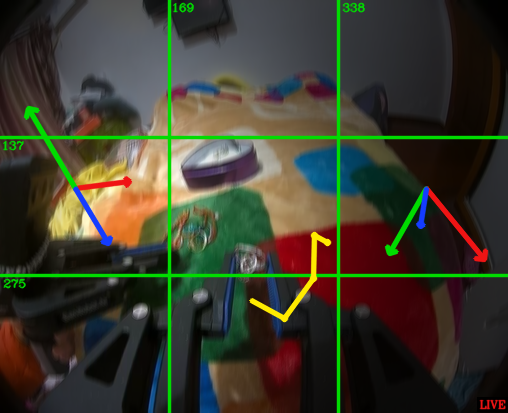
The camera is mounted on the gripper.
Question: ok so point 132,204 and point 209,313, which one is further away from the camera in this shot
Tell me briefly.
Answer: Point 132,204 is further.

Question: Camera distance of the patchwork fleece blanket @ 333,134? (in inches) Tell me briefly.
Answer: I'd say 10.6 inches.

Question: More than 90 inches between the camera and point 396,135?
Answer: no

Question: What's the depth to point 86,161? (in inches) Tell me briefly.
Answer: Roughly 54.6 inches.

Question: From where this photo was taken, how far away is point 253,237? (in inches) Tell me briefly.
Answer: Depth: 6.9 inches.

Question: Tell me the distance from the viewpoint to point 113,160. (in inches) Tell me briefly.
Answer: Depth: 38.8 inches.

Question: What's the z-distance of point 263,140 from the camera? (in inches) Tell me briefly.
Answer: About 12.1 inches from the camera.

